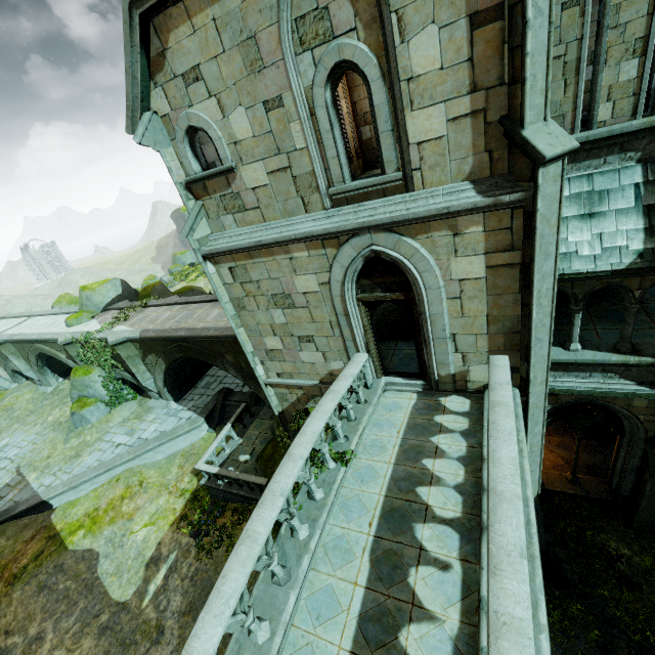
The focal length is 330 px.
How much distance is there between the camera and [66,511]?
52.5 ft

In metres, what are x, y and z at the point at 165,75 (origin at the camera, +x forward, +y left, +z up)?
(6.65, 3.29, 5.12)

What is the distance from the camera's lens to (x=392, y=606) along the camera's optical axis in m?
4.61

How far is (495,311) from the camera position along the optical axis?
21.9 feet

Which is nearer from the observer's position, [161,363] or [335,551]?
[335,551]

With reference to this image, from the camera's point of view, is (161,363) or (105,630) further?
(161,363)

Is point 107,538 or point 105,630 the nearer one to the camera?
point 105,630

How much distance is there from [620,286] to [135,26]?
10.9 metres

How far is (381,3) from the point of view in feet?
16.1

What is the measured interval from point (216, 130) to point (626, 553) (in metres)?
15.4

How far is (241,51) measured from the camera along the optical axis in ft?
19.4

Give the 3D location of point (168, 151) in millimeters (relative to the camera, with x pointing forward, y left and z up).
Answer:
(7523, 3656, 4032)

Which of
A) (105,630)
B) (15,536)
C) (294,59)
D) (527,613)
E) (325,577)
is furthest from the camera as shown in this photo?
(15,536)

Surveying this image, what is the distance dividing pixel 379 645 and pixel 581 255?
7.70 meters

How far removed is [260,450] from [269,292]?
353 inches

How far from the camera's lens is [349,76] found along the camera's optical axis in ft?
41.1

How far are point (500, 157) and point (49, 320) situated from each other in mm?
31550

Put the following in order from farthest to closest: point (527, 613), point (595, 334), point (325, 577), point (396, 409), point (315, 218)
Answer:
point (595, 334) → point (396, 409) → point (315, 218) → point (325, 577) → point (527, 613)

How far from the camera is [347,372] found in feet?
24.8

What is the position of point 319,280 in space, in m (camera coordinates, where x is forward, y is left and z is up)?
(7.84, 0.18, 1.12)

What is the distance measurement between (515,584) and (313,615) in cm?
303

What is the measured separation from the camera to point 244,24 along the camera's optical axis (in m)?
5.66

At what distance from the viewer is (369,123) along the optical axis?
43.2ft
